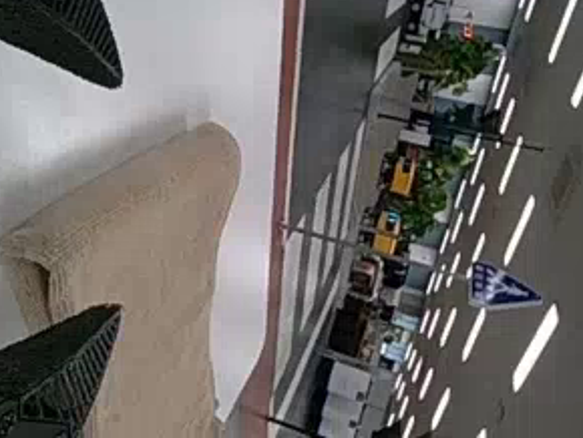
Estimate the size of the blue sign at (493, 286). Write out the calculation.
True size ≈ 43.8 cm
Edges: (469, 286), (527, 286)
Apparent size = 527 − 469 = 58 px
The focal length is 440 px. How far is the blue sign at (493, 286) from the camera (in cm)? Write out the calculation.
Distance from the camera = focal length × true size ÷ apparent size = 440 × 43.8 ÷ 58 = 332.3 cm
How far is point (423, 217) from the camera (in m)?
10.765
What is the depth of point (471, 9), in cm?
1380.6
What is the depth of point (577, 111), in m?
5.551
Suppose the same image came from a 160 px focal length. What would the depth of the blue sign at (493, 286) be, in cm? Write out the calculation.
Distance from the camera = focal length × true size ÷ apparent size = 160 × 43.8 ÷ 58 = 120.8 cm
